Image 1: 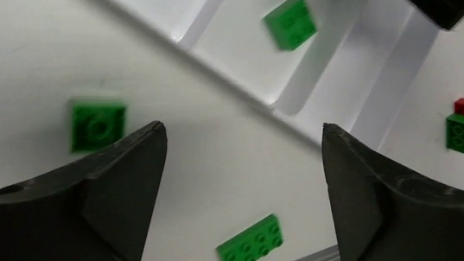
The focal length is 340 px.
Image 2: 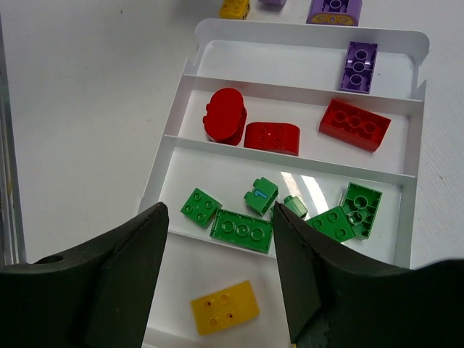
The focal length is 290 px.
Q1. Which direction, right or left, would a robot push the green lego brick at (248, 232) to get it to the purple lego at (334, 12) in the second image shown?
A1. right

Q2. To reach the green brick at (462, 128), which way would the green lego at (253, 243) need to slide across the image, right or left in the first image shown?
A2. right

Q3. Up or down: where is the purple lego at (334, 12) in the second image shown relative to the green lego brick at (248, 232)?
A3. up

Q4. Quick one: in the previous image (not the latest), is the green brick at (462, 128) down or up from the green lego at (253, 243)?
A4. up

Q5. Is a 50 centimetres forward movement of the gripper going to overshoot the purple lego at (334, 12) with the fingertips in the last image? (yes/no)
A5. Yes

